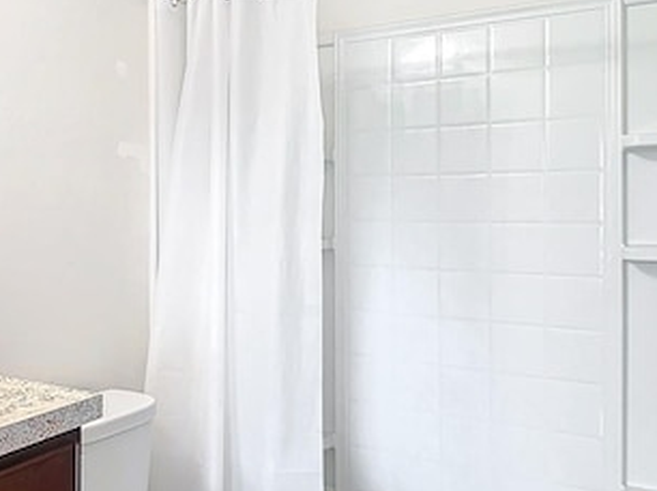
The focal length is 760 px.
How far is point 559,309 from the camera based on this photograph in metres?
2.55

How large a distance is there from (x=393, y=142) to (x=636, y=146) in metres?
0.74

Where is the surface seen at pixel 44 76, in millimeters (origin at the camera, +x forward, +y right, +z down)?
(1827, -720, -430)

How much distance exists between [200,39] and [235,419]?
42.7 inches

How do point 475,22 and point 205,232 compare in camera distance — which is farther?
point 475,22

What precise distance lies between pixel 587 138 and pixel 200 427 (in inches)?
57.3

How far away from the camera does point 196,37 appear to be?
84.4 inches

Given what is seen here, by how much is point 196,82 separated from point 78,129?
1.26 feet

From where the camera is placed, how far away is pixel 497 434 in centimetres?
265

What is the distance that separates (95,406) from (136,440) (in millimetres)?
644

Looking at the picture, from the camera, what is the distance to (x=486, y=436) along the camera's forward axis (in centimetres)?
266

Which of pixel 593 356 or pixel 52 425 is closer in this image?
pixel 52 425

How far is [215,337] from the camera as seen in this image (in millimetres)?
2138

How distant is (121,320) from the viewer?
7.06 ft

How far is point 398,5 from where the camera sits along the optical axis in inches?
111

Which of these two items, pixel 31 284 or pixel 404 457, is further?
pixel 404 457

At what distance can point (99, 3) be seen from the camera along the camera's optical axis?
6.60 feet

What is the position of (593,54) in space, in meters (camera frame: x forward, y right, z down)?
(2.46, 0.79, -0.59)

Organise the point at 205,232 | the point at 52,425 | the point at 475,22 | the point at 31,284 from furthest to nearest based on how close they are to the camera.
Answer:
the point at 475,22 > the point at 205,232 > the point at 31,284 > the point at 52,425

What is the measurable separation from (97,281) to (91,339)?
0.52 feet

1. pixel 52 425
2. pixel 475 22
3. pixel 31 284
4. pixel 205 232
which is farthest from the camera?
pixel 475 22

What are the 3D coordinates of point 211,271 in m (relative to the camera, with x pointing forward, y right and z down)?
(2.15, -0.34, 0.07)

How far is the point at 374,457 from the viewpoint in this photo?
2825mm
